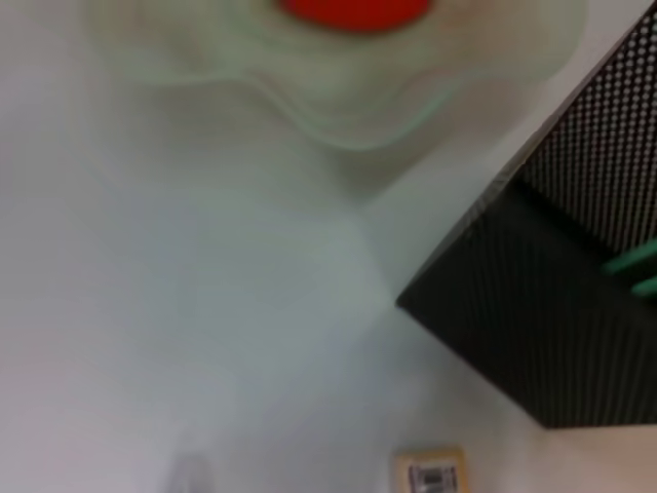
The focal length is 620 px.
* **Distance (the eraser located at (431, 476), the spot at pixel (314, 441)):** 0.04 m
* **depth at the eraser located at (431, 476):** 0.21 m
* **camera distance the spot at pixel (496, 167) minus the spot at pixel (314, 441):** 0.04 m
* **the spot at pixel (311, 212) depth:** 0.24 m
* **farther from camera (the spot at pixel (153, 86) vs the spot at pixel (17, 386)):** the spot at pixel (153, 86)
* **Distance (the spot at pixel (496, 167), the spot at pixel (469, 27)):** 0.06 m
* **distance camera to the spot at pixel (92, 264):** 0.22 m
